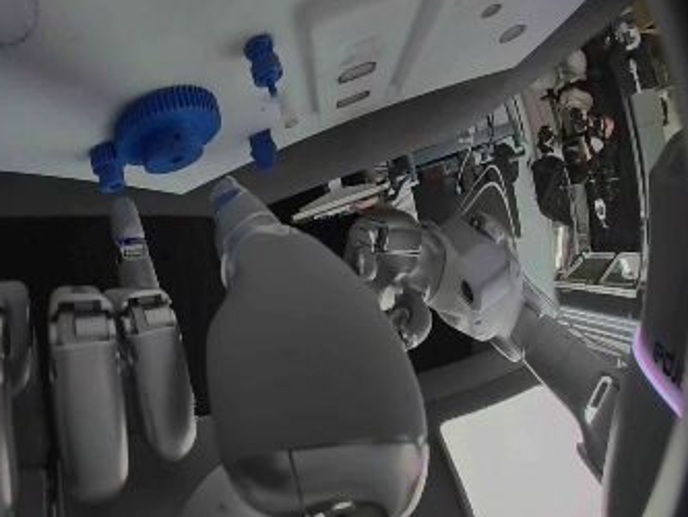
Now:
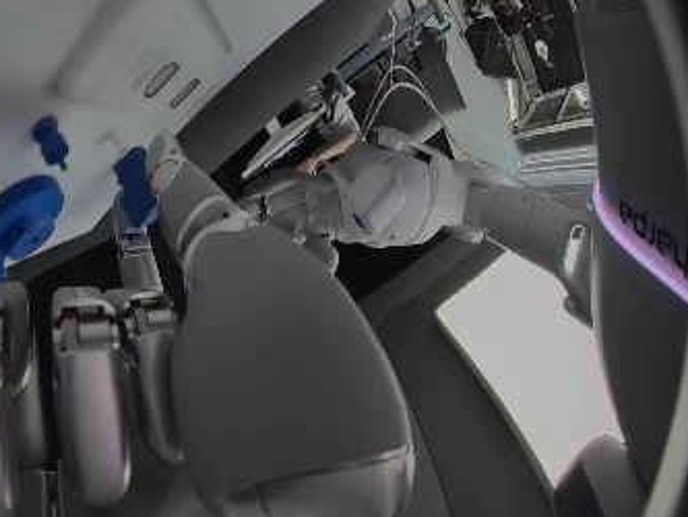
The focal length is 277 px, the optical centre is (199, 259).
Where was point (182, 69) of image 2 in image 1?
[372, 74]
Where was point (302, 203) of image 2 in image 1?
[409, 257]
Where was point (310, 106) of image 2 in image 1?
[374, 179]
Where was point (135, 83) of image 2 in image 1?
[344, 61]
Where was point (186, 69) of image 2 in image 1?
[373, 76]
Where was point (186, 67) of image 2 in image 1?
[375, 74]
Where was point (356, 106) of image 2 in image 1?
[418, 194]
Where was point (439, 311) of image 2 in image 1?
[443, 427]
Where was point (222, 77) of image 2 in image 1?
[371, 105]
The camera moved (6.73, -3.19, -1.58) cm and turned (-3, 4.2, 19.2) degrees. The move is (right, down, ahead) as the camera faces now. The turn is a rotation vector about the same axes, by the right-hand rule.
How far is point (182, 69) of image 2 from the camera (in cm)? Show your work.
Same point in image 1: (372, 74)
Lens distortion: too large to triangulate
Depth by eye ≈ 15.2 cm
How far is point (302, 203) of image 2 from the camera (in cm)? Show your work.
Same point in image 1: (409, 257)
Lens distortion: too large to triangulate
Depth by eye ≈ 23.0 cm
